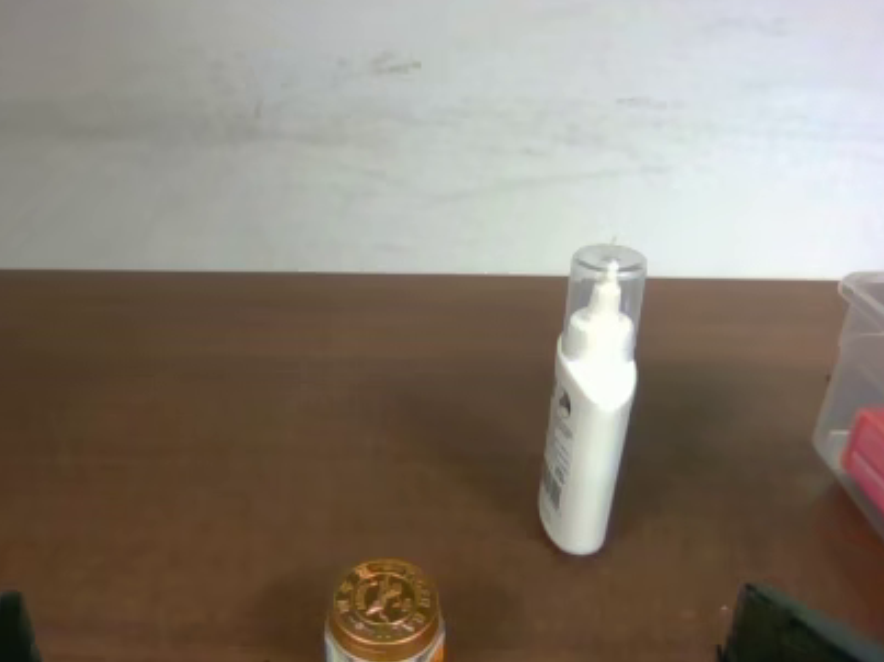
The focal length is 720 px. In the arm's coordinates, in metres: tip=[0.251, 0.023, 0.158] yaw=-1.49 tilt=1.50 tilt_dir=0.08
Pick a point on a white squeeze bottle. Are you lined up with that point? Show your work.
White squeeze bottle: at (593, 395)
Going straight down, the gripper lands: below the picture
Error right in the picture ≈ 0.084 m
Error up in the picture ≈ 0.187 m
Picture right, in the arm's axes = (cos(yaw), sin(yaw)) = (cos(-1.49), sin(-1.49)) = (0.081, -0.997)
Picture up, in the arm's axes = (-sin(yaw), cos(yaw)) = (0.997, 0.081)
Move = error right × picture right + error up × picture up = 0.084 × (0.081, -0.997) + 0.187 × (0.997, 0.081) = (0.193, -0.069) m
Goal = tip + move = (0.251, 0.023) + (0.193, -0.069) = (0.444, -0.046) m
Length of the move = √(0.193² + (-0.069)²) = 0.205 m
Lined up (within 0.02 m)? 0.205 ≥ 0.02, so no
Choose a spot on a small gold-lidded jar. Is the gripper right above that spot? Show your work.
Small gold-lidded jar: at (382, 636)
Going straight down, the gripper lands: below the picture
Error right in the picture ≈ -0.004 m
Error up in the picture ≈ 0.104 m
Picture right, in the arm's axes = (cos(yaw), sin(yaw)) = (cos(-1.49), sin(-1.49)) = (0.081, -0.997)
Picture up, in the arm's axes = (-sin(yaw), cos(yaw)) = (0.997, 0.081)
Move = error right × picture right + error up × picture up = -0.004 × (0.081, -0.997) + 0.104 × (0.997, 0.081) = (0.103, 0.012) m
Goal = tip + move = (0.251, 0.023) + (0.103, 0.012) = (0.354, 0.035) m
Length of the move = √(0.103² + 0.012²) = 0.104 m
Lined up (within 0.02 m)? 0.104 ≥ 0.02, so no
